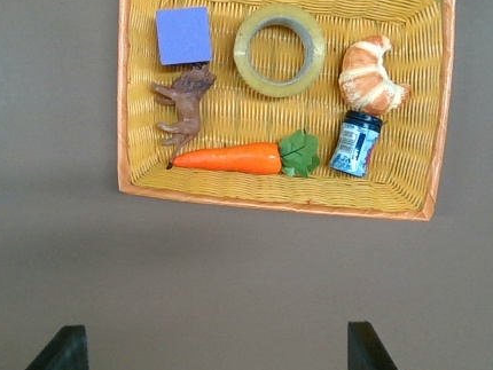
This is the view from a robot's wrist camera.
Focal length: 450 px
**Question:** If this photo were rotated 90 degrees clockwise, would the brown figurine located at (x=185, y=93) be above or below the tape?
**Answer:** Above.

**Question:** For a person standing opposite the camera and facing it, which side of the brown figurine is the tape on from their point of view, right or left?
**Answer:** Left.

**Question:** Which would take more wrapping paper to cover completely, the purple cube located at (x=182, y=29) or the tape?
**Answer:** The tape.

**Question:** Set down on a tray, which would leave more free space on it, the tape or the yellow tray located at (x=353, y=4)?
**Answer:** The tape.

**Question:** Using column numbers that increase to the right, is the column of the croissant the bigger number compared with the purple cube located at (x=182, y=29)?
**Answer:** Yes.

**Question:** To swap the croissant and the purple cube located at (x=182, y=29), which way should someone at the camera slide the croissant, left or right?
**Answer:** Left.

